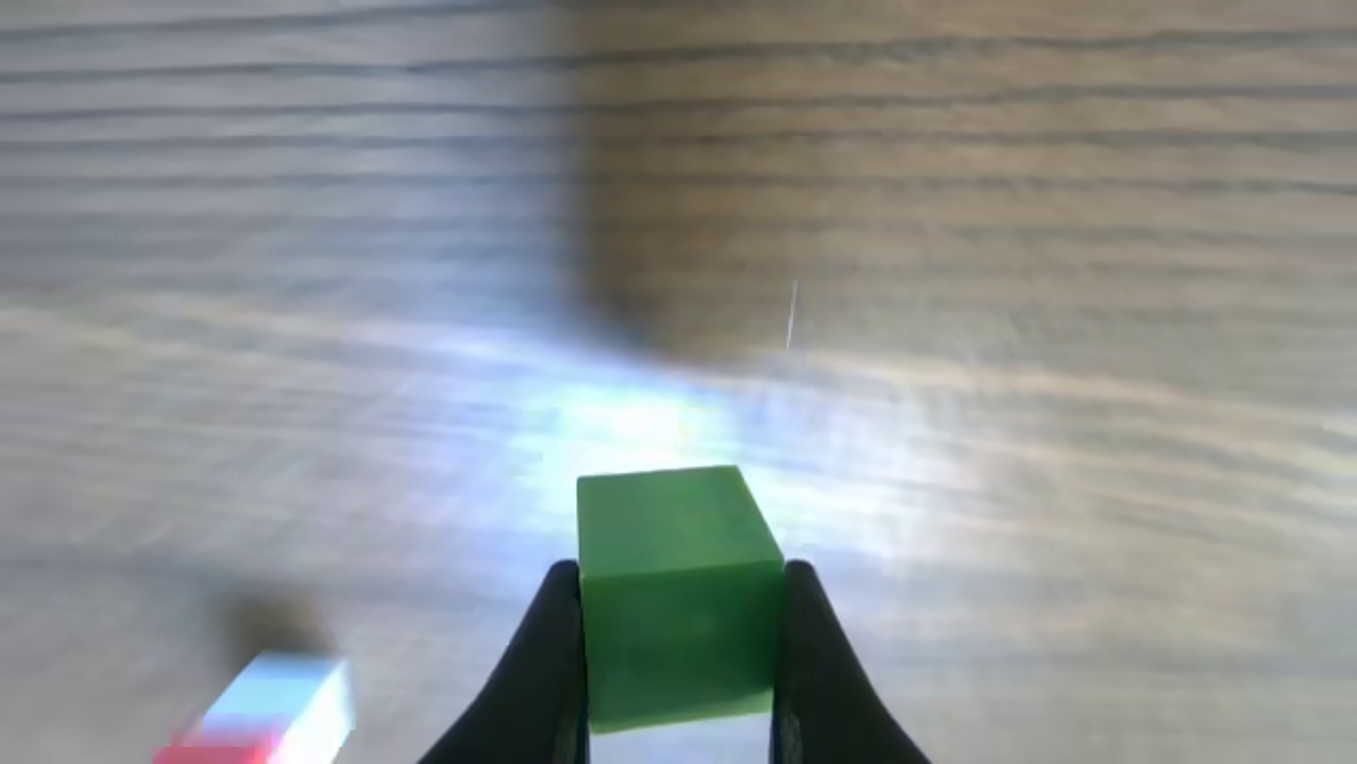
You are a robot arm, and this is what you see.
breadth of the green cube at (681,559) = 0.024 m.
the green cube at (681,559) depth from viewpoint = 0.086 m.
